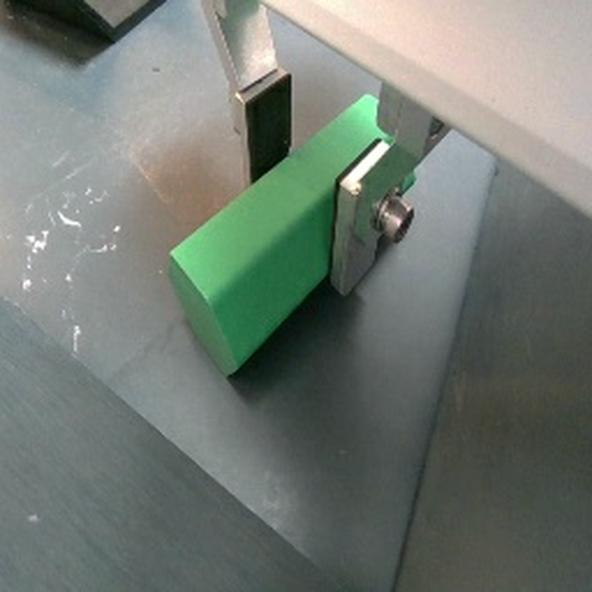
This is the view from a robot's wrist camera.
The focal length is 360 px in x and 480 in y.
How much distance separates the camera from pixel 294,102? Roughly is fine.
=> 0.21 m
Quick one: depth of pixel 528,556? Roughly is fine.
=> 0.08 m
Pixel 28,482 — depth? Roughly is fine.
=> 0.09 m
I'm checking: pixel 142,456 further than 0.2 m from the camera? (Y/N)
=> N
Camera-to-pixel 142,165 range? Roughly is fine.
=> 0.19 m
need distance pixel 142,165 to pixel 28,482
Roughly is fine.
=> 0.14 m
How far does pixel 142,456 sit from pixel 75,33? Roughly is fine.
=> 0.25 m
